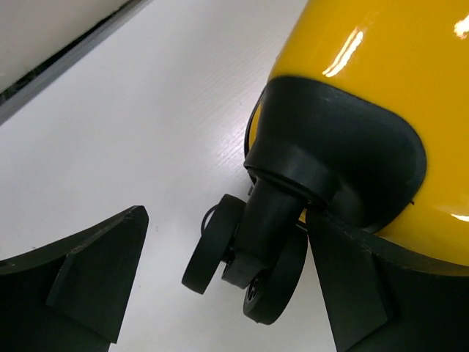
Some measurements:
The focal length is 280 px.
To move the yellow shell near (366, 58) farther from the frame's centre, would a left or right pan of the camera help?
left
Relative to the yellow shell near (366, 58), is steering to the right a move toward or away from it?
toward
